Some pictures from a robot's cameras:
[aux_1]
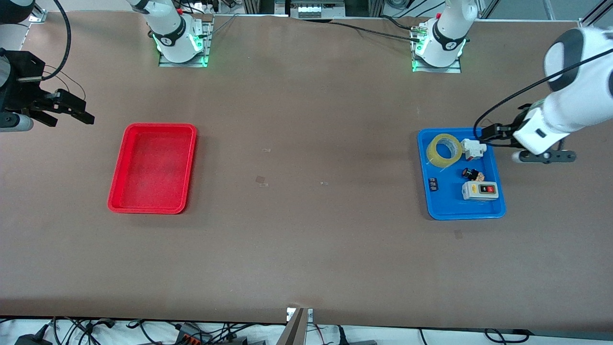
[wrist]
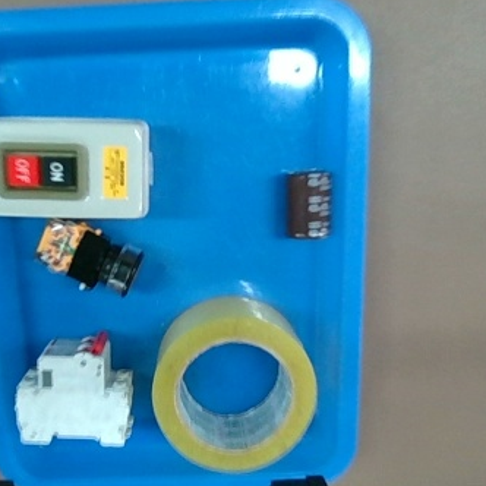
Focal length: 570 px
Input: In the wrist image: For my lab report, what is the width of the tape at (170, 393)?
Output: about 109 mm
